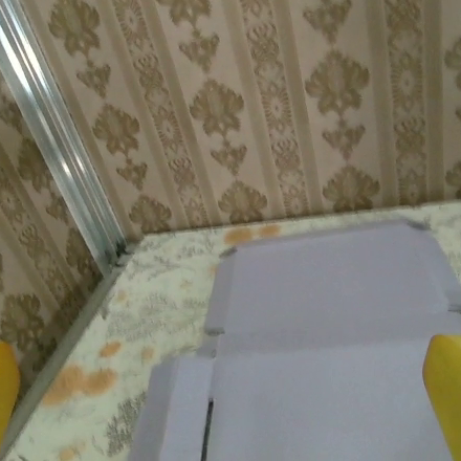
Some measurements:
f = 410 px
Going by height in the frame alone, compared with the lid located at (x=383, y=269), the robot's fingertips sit lower.
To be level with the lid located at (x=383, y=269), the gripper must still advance 11 inches.
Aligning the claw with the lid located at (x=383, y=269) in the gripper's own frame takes 7 inches to the right and 6 inches down.
